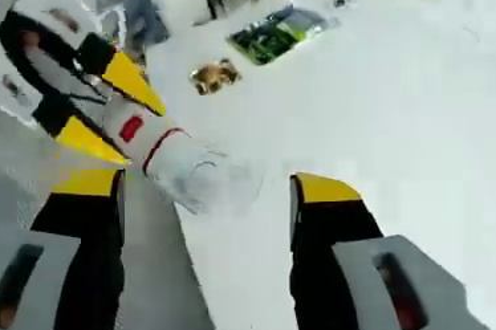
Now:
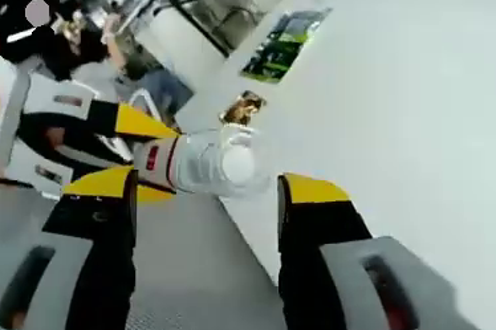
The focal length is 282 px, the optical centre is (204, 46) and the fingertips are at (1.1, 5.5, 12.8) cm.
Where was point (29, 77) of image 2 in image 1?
out of view
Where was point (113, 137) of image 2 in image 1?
[93, 74]
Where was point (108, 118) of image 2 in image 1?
[99, 59]
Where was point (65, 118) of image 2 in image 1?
[52, 36]
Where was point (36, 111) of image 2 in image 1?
[24, 15]
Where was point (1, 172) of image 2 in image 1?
out of view
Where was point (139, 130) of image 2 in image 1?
[127, 88]
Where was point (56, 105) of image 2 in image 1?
[49, 18]
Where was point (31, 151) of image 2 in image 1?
[4, 57]
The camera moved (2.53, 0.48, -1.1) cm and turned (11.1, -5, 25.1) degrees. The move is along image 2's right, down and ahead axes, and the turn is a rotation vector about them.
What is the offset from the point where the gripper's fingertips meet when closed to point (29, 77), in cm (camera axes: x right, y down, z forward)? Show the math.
Same point in image 1: out of view, so can't triangulate
Depth by eye ≈ 18.5 cm
Right of the camera ≈ -13.4 cm
Down from the camera ≈ 2.4 cm
Offset = (right, down, depth) - fingertips = (-13.4, 2.4, 18.5) - (1.1, 5.5, 12.8) = (-14.5, -3.1, 5.7) cm
Between the fingers? no
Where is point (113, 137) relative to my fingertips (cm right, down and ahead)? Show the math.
Same point in image 1: (93, 74)
Lens distortion: small
Without the rotation = (93, 74) rotated by (-11.1, 5, -25.1) degrees = (149, 169)
Parallax in x = 149 - 113 = 36 px
Pixels from centre = 149 - 204 = -55 px
Depth = (focal length · move right - pixels from centre · move ahead) / parallax = (282 · 2.53 - (-55) · (-1.1)) / 36 = (713.46 - 60.5) / 36 = 652.96 / 36 = 18.1 cm
Right of the camera ≈ -6.3 cm
Down from the camera ≈ 6.3 cm
Offset = (right, down, depth) - fingertips = (-6.3, 6.3, 18.1) - (1.1, 5.5, 12.8) = (-7.4, 0.8, 5.3) cm
Between the fingers? no
